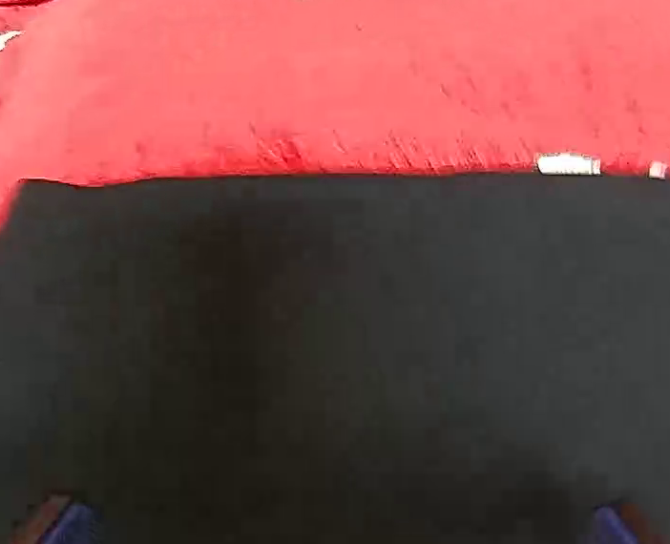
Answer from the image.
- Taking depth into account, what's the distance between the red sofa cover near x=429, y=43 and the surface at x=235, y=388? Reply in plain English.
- My estimate is 16.4 cm.
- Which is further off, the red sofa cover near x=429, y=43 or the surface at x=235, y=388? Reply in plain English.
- The red sofa cover near x=429, y=43 is the farther one.
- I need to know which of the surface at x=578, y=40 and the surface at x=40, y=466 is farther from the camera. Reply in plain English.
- The surface at x=578, y=40, by depth.
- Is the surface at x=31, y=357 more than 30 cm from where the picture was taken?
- no
